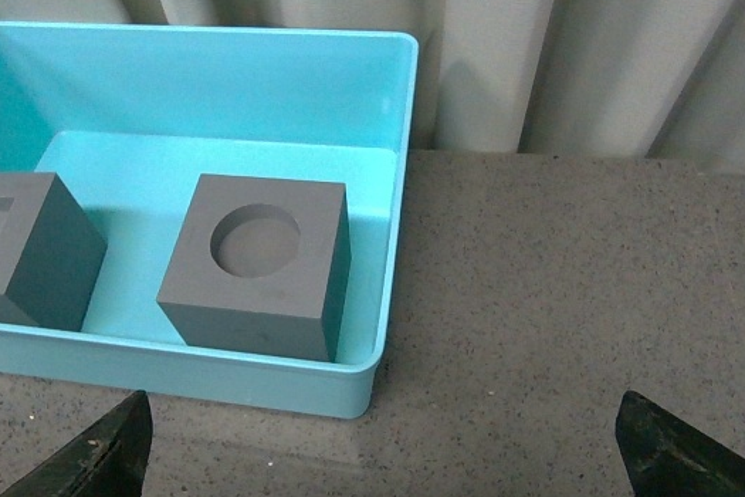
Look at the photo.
what is distance of the blue box at [129, 110] to the camera
In centimeters, please.
45.5 centimeters
What's the lateral misalignment of the blue box at [129, 110] relative to the jaws in centimeters?
Left 16.9 centimeters
Compute the distance along the gripper's forward axis from the finger tips to the cube at [0, 247]. In centimeters, please.
21.4 centimeters
Sideways adjustment for the cube at [0, 247] in centimeters?
Left 19.8 centimeters
